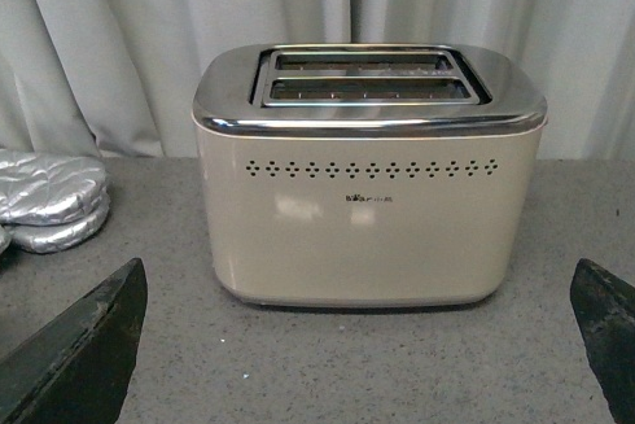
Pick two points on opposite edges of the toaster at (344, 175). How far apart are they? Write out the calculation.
Real span ≈ 22.9 cm
Edge pixels: (202, 175), (530, 175)
Span in pixels = 530 - 202 = 328 px
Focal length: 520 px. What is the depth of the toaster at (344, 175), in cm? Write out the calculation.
Distance from the camera = focal length × real span / span in pixels = 520 × 22.9 / 328 = 36.3 cm
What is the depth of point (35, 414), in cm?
6.5
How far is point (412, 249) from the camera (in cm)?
37.9
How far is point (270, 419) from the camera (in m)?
0.350
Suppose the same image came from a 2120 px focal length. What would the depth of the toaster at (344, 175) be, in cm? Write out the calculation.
Distance from the camera = focal length × real span / span in pixels = 2120 × 22.9 / 328 = 148.0 cm
